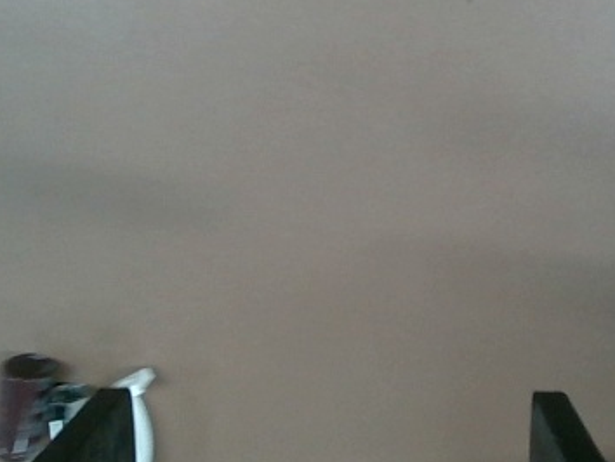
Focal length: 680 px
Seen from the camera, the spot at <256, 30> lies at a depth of 388 millimetres.
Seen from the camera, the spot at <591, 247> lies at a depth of 406 millimetres.
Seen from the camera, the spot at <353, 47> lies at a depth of 385 millimetres.
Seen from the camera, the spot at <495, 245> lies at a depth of 411 millimetres.
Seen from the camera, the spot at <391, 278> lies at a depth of 424 millimetres.
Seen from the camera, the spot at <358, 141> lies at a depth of 401 millimetres.
